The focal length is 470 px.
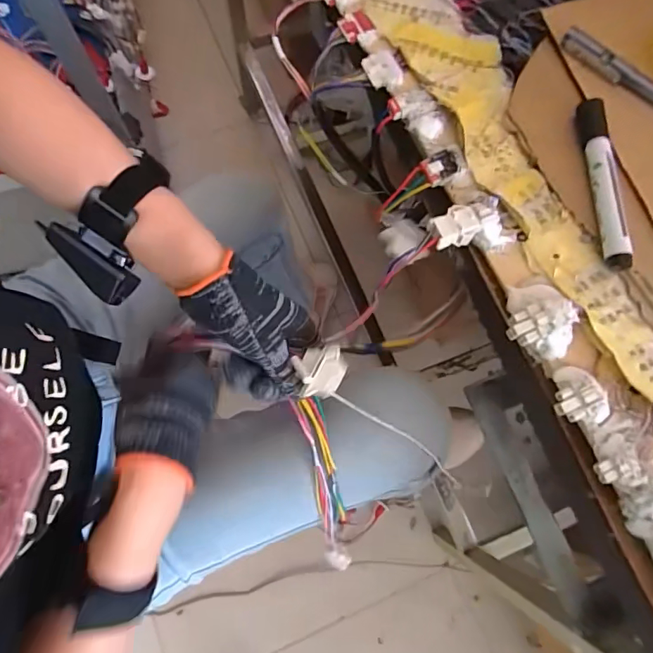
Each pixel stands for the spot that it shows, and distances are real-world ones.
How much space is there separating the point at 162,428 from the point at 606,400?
0.293m

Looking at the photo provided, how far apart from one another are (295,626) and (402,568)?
24.7 centimetres

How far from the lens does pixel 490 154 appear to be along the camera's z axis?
35.6 cm

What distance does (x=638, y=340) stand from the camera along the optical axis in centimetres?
31.5

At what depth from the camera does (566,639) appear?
0.471 metres

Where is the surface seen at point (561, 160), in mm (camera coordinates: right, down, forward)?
(173, -122, 348)

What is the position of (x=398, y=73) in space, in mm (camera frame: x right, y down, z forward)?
(58, -203, 378)

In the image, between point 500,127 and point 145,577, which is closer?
point 145,577

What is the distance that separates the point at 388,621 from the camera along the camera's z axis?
972 millimetres

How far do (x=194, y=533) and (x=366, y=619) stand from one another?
71.5 cm

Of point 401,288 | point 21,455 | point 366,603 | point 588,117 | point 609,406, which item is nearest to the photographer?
point 21,455

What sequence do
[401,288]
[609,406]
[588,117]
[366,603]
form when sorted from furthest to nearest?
1. [401,288]
2. [366,603]
3. [588,117]
4. [609,406]

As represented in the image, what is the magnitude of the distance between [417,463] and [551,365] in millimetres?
153

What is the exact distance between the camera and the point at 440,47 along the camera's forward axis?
1.253 ft

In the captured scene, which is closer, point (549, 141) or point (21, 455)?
point (21, 455)

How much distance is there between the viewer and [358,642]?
0.961 meters

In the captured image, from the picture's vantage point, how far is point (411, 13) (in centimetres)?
39.2

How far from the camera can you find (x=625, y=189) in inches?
13.24

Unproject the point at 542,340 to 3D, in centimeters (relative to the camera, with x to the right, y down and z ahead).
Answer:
(14.2, 0.9, 30.9)

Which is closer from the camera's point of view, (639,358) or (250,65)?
(639,358)

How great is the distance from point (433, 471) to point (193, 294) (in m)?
0.268

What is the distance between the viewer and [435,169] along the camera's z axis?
349 mm

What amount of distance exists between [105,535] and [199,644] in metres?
0.831
